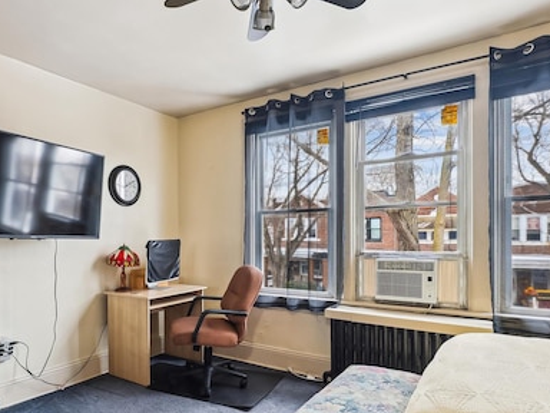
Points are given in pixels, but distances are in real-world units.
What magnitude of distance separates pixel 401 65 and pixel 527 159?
3.68ft

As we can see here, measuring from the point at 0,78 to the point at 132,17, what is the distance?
3.85 feet

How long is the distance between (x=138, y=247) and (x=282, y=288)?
1477 mm

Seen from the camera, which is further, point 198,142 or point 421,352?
point 198,142

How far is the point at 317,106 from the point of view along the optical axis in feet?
11.4

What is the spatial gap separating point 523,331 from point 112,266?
3.15 meters

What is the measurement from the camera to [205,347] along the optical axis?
2921 millimetres

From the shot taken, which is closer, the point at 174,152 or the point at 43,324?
the point at 43,324

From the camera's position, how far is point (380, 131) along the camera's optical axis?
335 cm

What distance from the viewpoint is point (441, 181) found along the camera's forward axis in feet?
10.1

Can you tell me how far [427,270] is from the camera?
9.77 ft

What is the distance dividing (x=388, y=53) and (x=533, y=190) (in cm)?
136

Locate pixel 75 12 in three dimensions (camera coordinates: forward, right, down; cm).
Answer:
(216, -120, -115)

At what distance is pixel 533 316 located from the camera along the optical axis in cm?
273

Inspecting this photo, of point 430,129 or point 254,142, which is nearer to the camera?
point 430,129

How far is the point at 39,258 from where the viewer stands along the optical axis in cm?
273

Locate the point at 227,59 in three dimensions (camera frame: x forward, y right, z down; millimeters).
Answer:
(2932, -391, -1110)

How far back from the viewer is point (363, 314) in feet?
9.65

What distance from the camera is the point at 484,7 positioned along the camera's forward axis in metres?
2.55

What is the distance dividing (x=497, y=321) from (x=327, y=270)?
122cm

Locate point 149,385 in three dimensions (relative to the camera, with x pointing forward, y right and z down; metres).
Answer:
(2.92, -1.04, 1.46)
